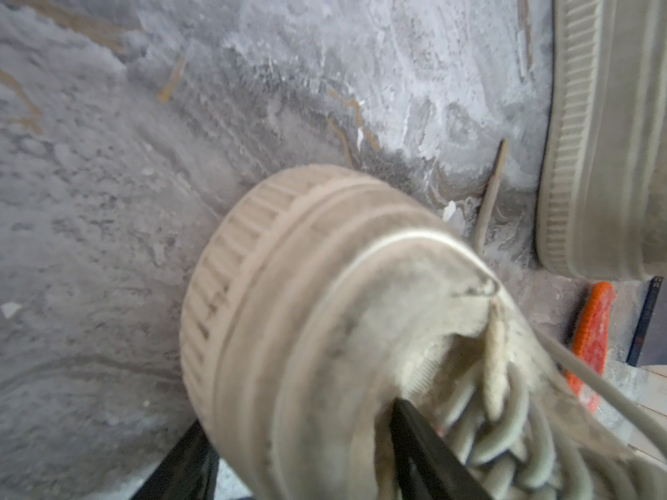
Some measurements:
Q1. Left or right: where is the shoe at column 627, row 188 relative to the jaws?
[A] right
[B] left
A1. A

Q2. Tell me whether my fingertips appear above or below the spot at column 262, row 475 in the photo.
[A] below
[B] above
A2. B

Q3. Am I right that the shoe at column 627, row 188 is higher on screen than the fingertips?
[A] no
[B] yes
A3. B

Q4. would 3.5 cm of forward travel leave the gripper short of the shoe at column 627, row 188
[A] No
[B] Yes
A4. B

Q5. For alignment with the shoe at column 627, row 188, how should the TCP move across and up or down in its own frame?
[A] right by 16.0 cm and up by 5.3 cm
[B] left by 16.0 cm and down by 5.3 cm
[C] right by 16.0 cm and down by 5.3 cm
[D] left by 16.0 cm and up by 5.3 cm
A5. A

